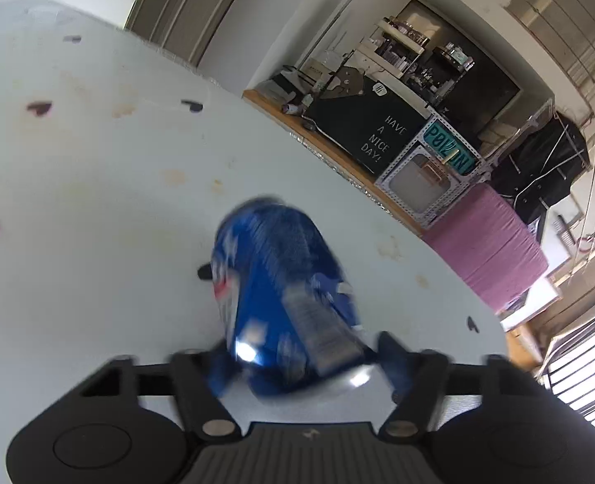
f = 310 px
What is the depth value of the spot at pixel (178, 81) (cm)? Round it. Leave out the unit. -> 33
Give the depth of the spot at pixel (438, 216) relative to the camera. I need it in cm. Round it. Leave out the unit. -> 174
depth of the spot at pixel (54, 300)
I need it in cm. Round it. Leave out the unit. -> 12
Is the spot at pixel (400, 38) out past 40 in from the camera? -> Yes.
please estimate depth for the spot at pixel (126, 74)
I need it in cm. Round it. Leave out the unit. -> 28
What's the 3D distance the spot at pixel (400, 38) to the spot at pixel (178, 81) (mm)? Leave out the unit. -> 1648
